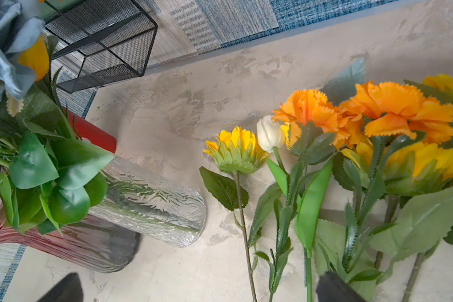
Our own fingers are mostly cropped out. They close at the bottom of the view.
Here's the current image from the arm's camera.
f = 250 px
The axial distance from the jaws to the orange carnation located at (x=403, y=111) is 0.122 m.
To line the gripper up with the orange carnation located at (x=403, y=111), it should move 0.154 m right and 0.025 m up.
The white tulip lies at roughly 0.316 m from the camera.
